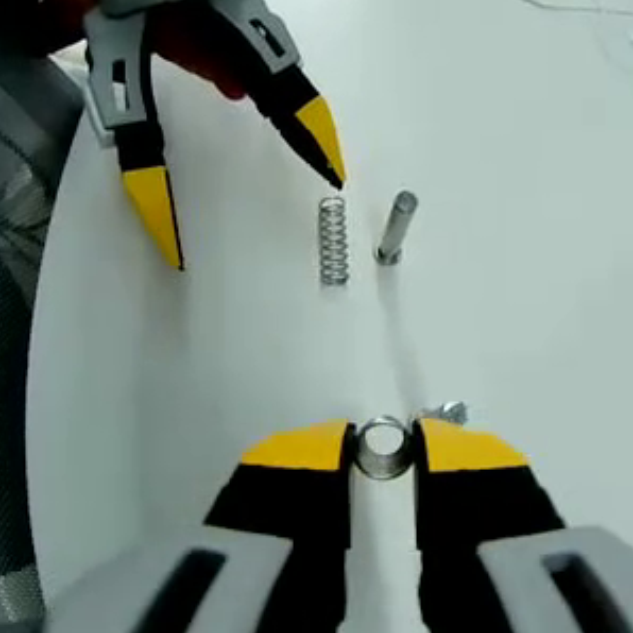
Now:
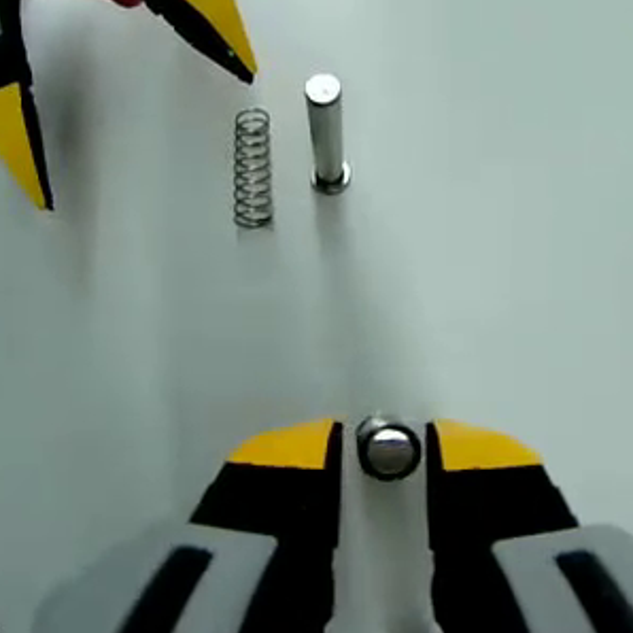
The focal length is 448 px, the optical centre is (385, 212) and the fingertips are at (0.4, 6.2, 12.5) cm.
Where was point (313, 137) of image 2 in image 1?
[386, 225]
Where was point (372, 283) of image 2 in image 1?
[416, 330]
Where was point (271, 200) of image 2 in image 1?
[347, 266]
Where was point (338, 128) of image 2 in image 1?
[407, 224]
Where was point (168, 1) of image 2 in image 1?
[281, 113]
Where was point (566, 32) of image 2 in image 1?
[560, 149]
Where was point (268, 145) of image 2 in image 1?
[344, 223]
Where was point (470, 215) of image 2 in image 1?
[483, 286]
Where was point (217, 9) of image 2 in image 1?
[322, 129]
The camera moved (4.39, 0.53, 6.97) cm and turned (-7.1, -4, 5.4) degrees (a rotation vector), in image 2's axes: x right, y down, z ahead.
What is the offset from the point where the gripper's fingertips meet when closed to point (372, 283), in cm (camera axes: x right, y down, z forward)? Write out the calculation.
In image 1: (416, 330)
Lens distortion: small
Corrected for the turn = (416, 330) rotated by (7.1, 4, -5.4) degrees = (455, 268)
Shift in x = 455 − 372 = 83 px
Pixels from centre = 455 − 385 = 70 px
Depth = (focal length × move right − pixels from centre × move ahead) ÷ shift = (448 × 4.39 − 70 × 6.97) ÷ 83 = (1966.72 − 487.9) ÷ 83 = 1478.82 ÷ 83 = 17.8 cm
Right of the camera = (x − centre x) × depth ÷ focal length = (372 − 385) × 17.8 ÷ 448 = -0.5 cm
Down from the camera = (y − centre y) × depth ÷ focal length = (283 − 212) × 17.8 ÷ 448 = 2.8 cm
Offset = (right, down, depth) − fingertips = (-0.5, 2.8, 17.8) − (0.4, 6.2, 12.5) = (-0.9, -3.4, 5.3) cm
Between the fingers? no
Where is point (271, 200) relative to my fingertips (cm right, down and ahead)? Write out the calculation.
In image 1: (347, 266)
Lens distortion: small
Corrected for the turn = (347, 266) rotated by (7.1, 4, -5.4) degrees = (381, 212)
Shift in x = 381 − 271 = 110 px
Pixels from centre = 381 − 385 = -4 px
Depth = (focal length × move right − pixels from centre × move ahead) ÷ shift = (448 × 4.39 − (-4) × 6.97) ÷ 110 = (1966.72 − (-27.88)) ÷ 110 = 1994.6 ÷ 110 = 18.1 cm
Right of the camera = (x − centre x) × depth ÷ focal length = (271 − 385) × 18.1 ÷ 448 = -4.6 cm
Down from the camera = (y − centre y) × depth ÷ focal length = (200 − 212) × 18.1 ÷ 448 = -0.5 cm
Offset = (right, down, depth) − fingertips = (-4.6, -0.5, 18.1) − (0.4, 6.2, 12.5) = (-5.0, -6.7, 5.6) cm
Between the fingers? no
